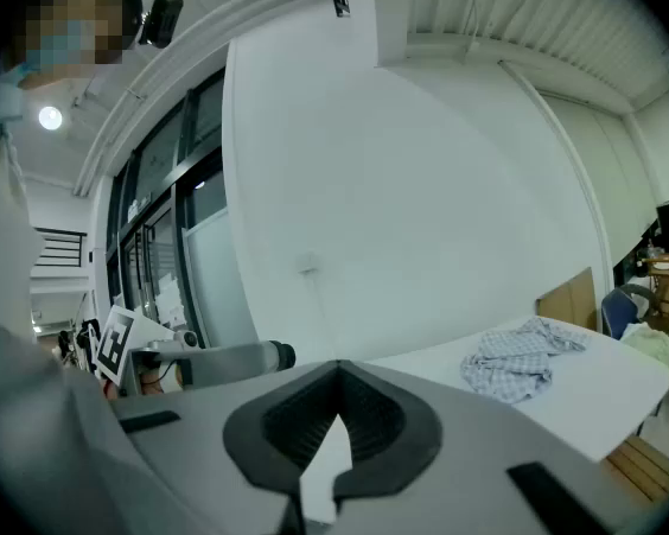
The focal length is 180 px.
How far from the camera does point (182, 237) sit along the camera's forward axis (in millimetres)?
1422

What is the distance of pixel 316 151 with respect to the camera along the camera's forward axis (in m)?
0.861

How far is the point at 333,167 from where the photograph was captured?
83.9 cm

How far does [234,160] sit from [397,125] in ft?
3.213

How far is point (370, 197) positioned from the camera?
799mm

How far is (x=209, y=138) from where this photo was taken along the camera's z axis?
50.61 inches

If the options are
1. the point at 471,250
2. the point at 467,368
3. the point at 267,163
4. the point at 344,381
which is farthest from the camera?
the point at 267,163

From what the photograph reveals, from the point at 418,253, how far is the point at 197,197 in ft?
6.541

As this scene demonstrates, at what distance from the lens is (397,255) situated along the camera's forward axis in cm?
76.6

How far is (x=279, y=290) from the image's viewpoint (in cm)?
87.5

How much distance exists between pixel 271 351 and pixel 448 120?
1.269 m

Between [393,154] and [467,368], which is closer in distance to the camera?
[467,368]

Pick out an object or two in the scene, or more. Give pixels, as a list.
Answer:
- pants (516, 358)

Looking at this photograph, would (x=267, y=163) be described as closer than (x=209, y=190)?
Yes

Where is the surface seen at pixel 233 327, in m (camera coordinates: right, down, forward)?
(-0.850, 0.499, 1.343)

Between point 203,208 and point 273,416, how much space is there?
1966 mm

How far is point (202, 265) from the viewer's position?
1427mm

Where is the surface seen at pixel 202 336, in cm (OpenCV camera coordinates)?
(-119.6, 60.8, 134.8)
